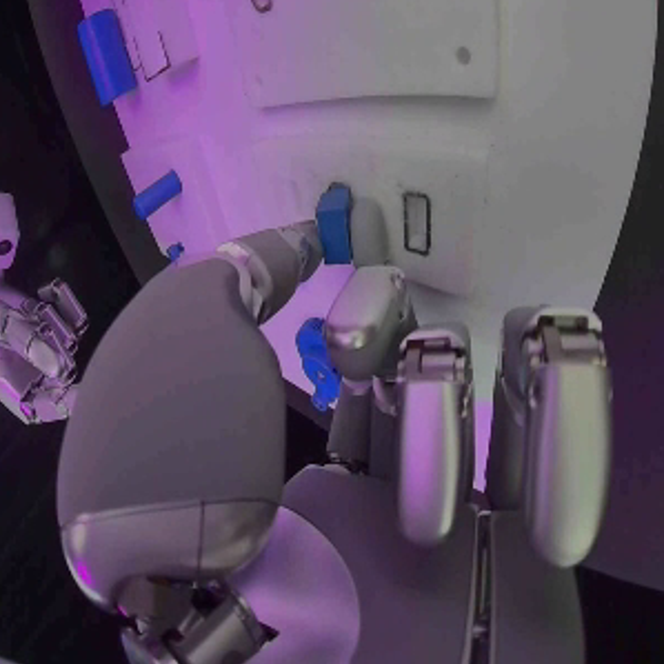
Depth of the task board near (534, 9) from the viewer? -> About 5.8 cm
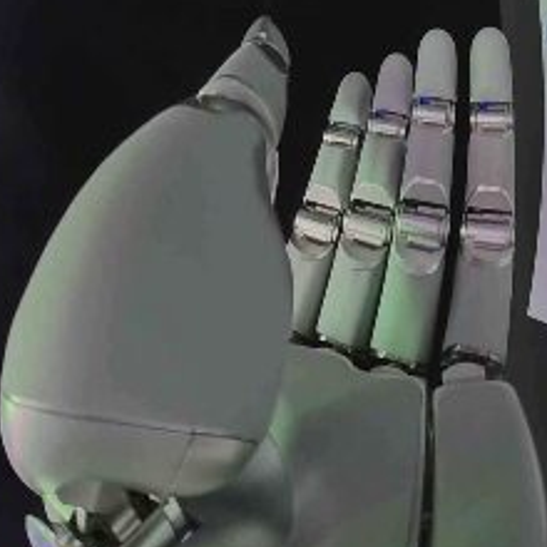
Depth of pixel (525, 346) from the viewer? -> About 21.3 cm
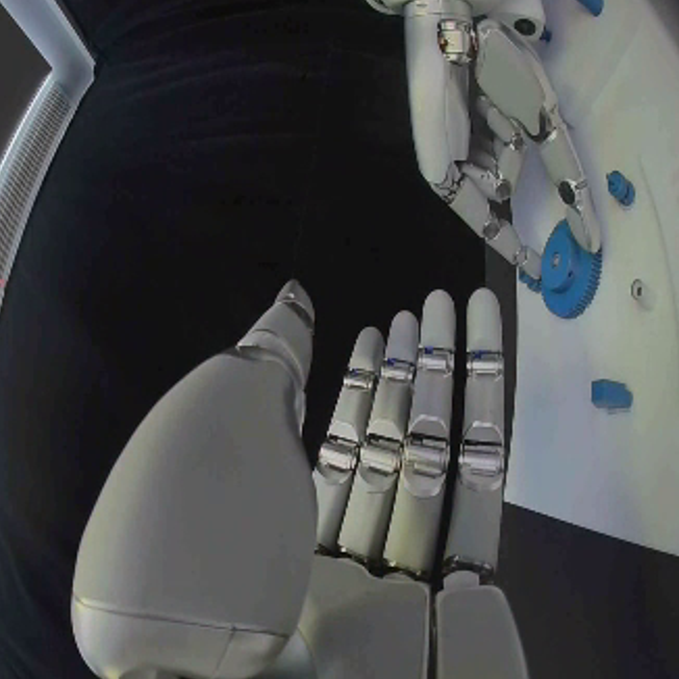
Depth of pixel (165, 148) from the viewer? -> About 78.3 cm
